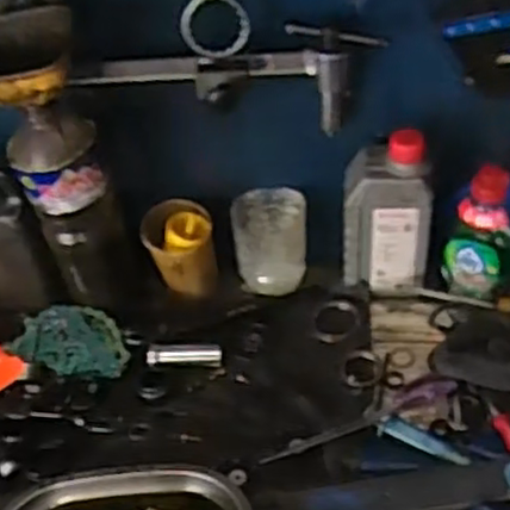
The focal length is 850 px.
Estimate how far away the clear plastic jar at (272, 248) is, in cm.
87.2
